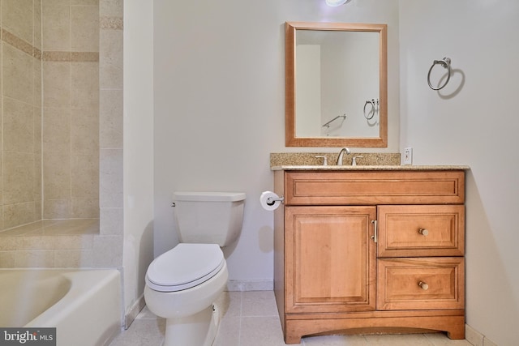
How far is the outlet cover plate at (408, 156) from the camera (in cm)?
161.4
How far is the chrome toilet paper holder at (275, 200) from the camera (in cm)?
124.8
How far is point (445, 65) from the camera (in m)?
1.27
